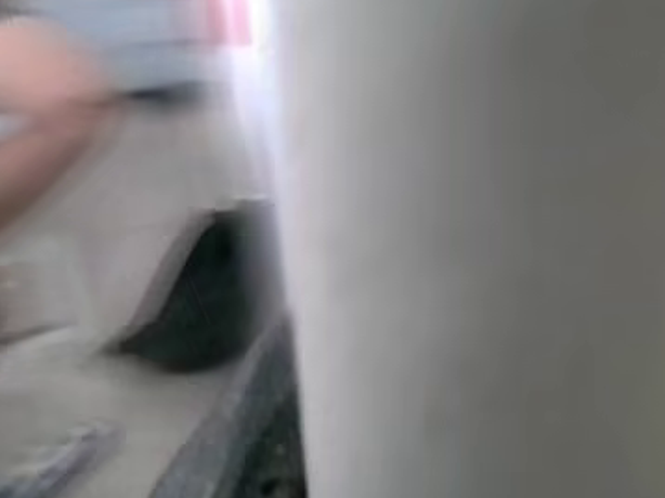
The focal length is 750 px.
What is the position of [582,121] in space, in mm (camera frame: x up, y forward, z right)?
(8, 46, 16)

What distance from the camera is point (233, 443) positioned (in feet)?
0.205

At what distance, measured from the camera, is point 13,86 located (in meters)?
1.007

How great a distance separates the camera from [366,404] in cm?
5.5

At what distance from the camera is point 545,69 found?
0.046 meters

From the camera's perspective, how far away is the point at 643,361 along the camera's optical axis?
5.2 centimetres

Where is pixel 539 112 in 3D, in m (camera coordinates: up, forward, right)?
(0.009, 0.047, 0.013)

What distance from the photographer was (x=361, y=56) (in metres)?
0.050

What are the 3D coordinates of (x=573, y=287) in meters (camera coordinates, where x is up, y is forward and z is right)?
(-0.003, 0.051, 0.017)

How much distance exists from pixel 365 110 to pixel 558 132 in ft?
0.043

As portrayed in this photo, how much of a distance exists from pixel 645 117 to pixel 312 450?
3.5 cm

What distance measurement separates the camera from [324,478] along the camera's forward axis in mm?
59

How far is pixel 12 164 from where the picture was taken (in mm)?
995

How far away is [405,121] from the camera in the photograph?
1.97 inches

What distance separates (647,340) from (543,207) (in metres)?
0.013
